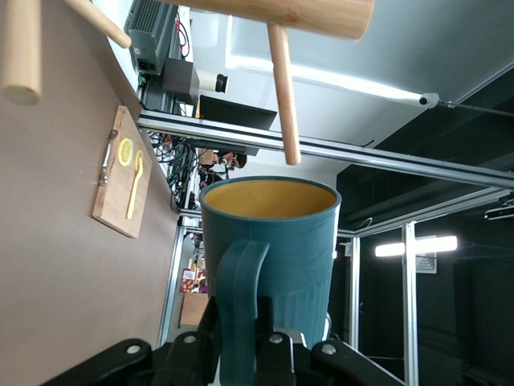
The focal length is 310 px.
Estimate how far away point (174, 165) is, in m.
1.426
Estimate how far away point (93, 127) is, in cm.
53.7
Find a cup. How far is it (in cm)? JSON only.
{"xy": [270, 227], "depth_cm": 13.7}
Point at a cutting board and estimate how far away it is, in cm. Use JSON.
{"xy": [113, 196], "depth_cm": 64.4}
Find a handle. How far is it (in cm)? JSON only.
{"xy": [277, 32], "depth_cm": 15.3}
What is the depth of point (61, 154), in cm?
44.2
